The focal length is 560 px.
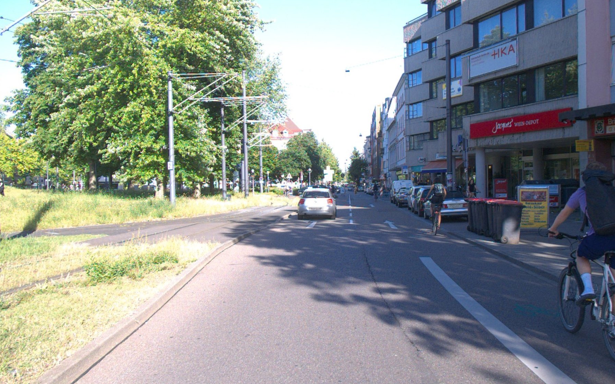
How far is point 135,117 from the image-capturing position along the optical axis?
32564 millimetres

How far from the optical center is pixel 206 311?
684 cm

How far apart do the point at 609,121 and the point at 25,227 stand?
2121 centimetres

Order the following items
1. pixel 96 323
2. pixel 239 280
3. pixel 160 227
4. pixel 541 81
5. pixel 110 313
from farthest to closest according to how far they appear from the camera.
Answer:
pixel 541 81, pixel 160 227, pixel 239 280, pixel 110 313, pixel 96 323

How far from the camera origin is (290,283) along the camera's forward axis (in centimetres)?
885

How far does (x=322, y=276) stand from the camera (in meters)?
9.66

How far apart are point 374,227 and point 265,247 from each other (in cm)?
689

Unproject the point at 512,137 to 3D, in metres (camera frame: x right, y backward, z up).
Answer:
(11.95, -32.27, 3.01)

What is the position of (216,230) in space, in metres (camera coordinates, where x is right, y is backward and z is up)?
(-3.13, -19.11, -1.26)

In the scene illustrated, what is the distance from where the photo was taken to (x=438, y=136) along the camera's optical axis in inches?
1841

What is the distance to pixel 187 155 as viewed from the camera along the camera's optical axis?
1309 inches

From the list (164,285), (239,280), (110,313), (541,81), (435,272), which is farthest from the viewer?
(541,81)

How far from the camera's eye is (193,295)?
7826 millimetres

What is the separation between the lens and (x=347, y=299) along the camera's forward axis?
7615 mm

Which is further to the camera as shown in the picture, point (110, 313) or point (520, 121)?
point (520, 121)

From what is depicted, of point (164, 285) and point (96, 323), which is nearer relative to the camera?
point (96, 323)

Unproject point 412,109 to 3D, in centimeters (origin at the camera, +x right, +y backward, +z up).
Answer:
(1387, -7270, 1036)

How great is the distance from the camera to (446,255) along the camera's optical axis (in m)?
12.3

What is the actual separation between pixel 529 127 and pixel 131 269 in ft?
88.0

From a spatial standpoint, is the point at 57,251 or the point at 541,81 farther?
the point at 541,81

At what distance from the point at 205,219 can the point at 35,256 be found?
43.8ft

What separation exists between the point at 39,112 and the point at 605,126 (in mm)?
37117

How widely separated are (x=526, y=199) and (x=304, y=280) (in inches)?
368
